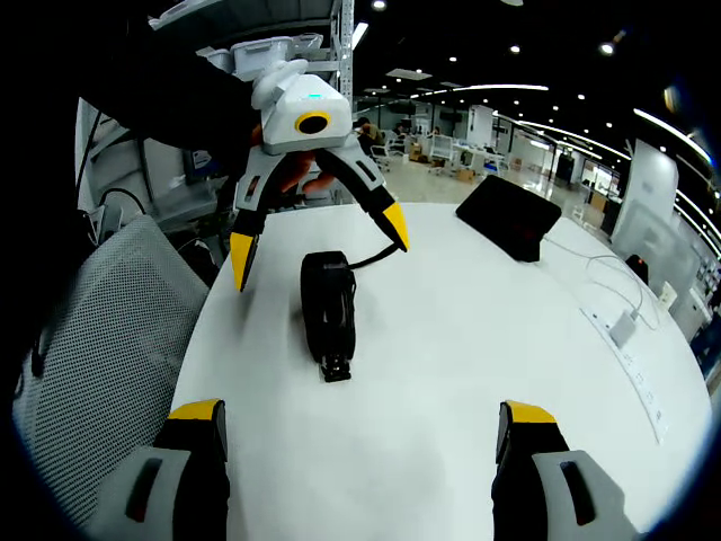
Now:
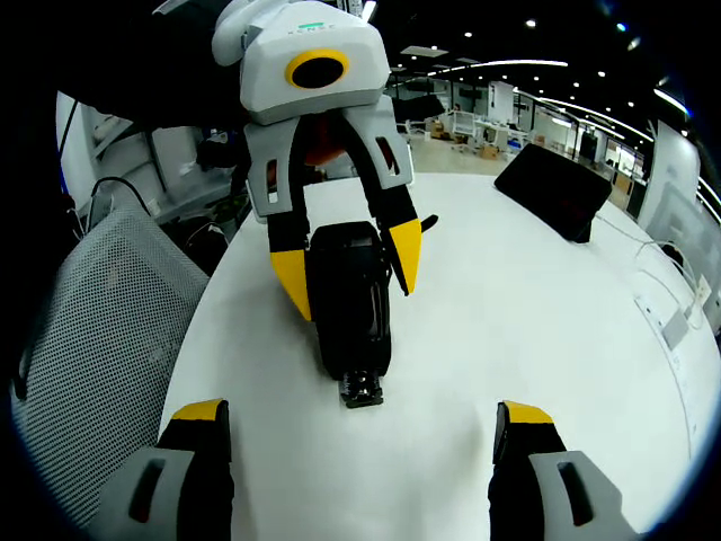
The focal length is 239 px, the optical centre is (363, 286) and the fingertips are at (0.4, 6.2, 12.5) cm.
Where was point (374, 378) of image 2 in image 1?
[344, 359]
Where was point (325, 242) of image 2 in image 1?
[309, 265]
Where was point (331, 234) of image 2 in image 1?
[313, 259]
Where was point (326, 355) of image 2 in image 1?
[310, 344]
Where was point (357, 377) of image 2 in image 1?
[332, 358]
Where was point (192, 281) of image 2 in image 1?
[193, 290]
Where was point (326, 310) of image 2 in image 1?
[312, 310]
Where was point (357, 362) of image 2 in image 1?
[333, 348]
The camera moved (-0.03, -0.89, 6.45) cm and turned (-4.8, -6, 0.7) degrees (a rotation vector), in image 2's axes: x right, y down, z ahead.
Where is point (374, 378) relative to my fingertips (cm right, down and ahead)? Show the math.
Match in image 1: (344, 359)
Lens distortion: small
Corrected for the turn = (344, 359) rotated by (4.8, 6, -0.7) degrees = (370, 338)
Shift in y = 338 − 378 = -40 px
Pixels from centre = 338 − 286 = 52 px
Depth = (focal length × move down − pixels from centre × move ahead) / shift = (239 × (-0.89) − 52 × 6.45) / (-40) = (-212.71 − 335.4) / (-40) = -548.11 / (-40) = 13.7 cm
Right of the camera ≈ 0.7 cm
Down from the camera ≈ 5.6 cm
From the fingertips = (right, down, depth) − fingertips = (0.7, 5.6, 13.7) − (0.4, 6.2, 12.5) = (0.3, -0.6, 1.2) cm
If I closed now, would that point be between the fingertips? maybe
